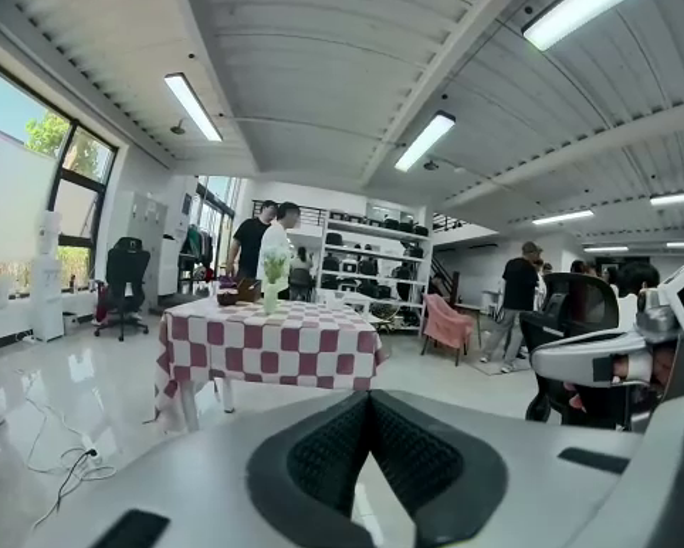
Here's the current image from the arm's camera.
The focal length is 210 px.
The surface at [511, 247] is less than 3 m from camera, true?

no

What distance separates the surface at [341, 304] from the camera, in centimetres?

114.9 cm

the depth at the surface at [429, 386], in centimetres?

179.1 cm

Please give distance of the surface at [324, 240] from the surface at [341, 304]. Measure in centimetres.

244.1 cm

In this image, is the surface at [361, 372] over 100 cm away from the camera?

no

